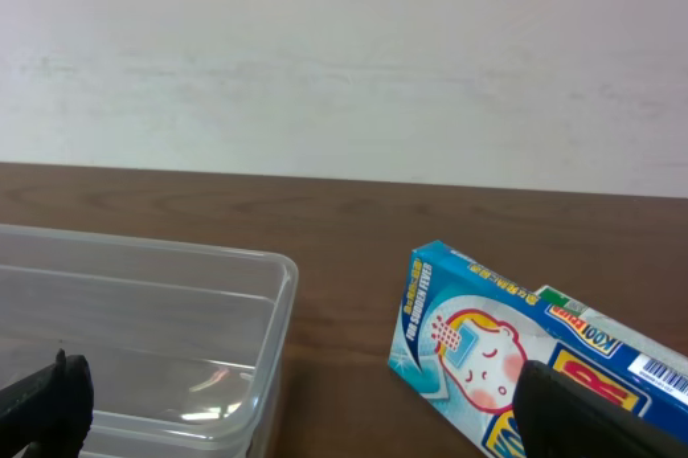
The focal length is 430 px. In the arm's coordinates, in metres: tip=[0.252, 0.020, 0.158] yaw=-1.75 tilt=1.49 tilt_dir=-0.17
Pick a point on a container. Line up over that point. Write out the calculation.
Container: at (4, 293)
Spot straight below the gripper: below the picture
Gap right in the picture ≈ -0.226 m
Gap up in the picture ≈ 0.188 m
Picture right, in the arm's axes = (cos(yaw), sin(yaw)) = (cos(-1.75), sin(-1.75)) = (-0.178, -0.984)
Picture up, in the arm's axes = (-sin(yaw), cos(yaw)) = (0.984, -0.178)
Move = gap right × picture right + gap up × picture up = -0.226 × (-0.178, -0.984) + 0.188 × (0.984, -0.178) = (0.225, 0.189) m
Goal = tip + move = (0.252, 0.020) + (0.225, 0.189) = (0.477, 0.209) m
Length of the move = √(0.225² + 0.189²) = 0.294 m
Lined up before moving (within 0.02 m)? 0.294 ≥ 0.02, so no
